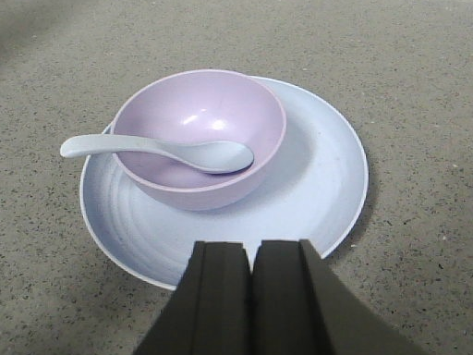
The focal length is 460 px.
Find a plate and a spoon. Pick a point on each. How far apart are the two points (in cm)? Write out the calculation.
Plate: pixel (311, 195), depth ≈ 36.5 cm
Spoon: pixel (211, 157), depth ≈ 38.6 cm
Difference in the image plane ≈ 8.7 cm
Depth difference = 38.6 - 36.5 = 2.1 cm
Distance = √(difference in the image plane² + depth difference²) = √(8.7² + 2.1²) = 8.9 cm
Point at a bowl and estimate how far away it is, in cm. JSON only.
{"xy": [194, 106], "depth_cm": 40.3}
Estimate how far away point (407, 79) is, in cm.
47.2
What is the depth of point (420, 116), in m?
0.432
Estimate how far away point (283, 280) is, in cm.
10.1
